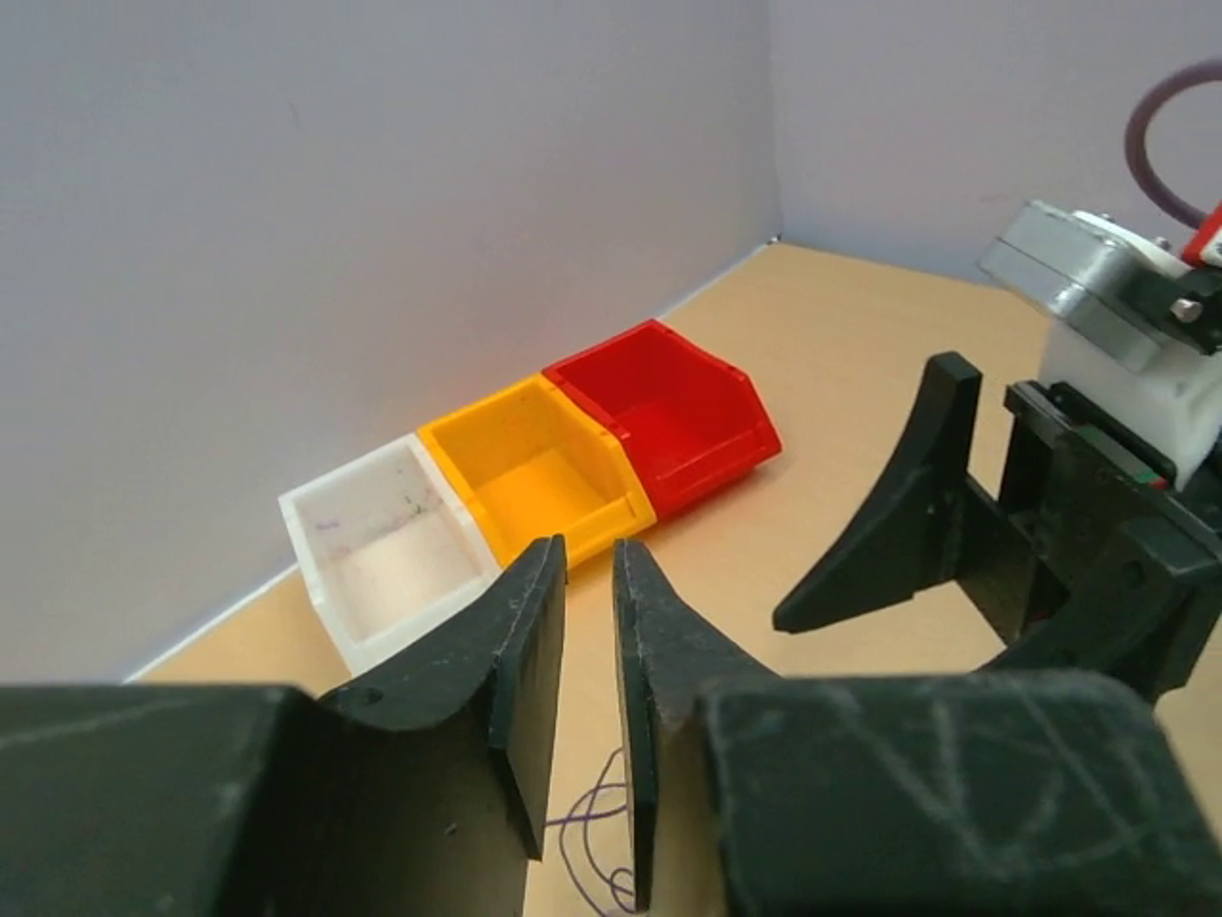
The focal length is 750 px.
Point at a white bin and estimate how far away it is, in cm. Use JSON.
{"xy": [392, 553], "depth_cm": 63.1}
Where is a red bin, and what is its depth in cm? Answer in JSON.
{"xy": [684, 411], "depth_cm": 68.6}
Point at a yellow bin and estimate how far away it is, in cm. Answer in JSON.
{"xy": [537, 469], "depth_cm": 67.9}
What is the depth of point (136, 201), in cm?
47.7
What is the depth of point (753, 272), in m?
0.892
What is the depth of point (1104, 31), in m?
0.605
